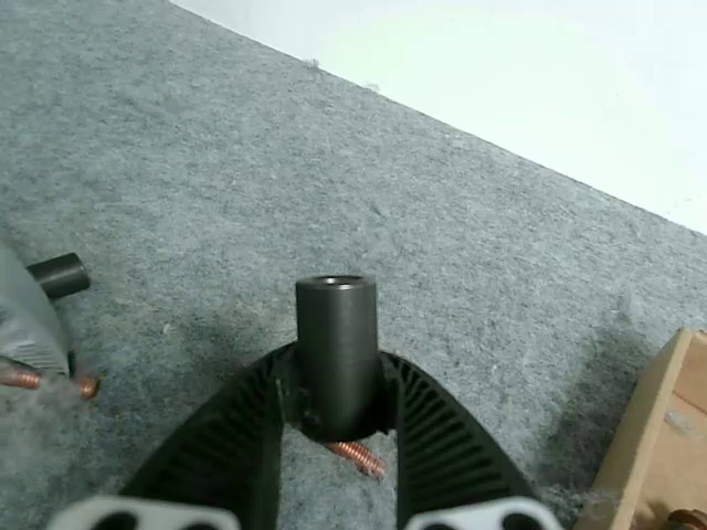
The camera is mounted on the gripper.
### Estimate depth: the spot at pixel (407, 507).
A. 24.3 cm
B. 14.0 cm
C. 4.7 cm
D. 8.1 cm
D

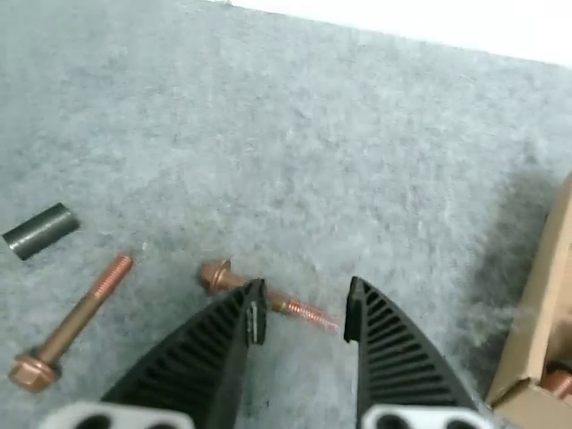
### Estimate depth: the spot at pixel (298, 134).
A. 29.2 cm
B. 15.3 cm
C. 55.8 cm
A

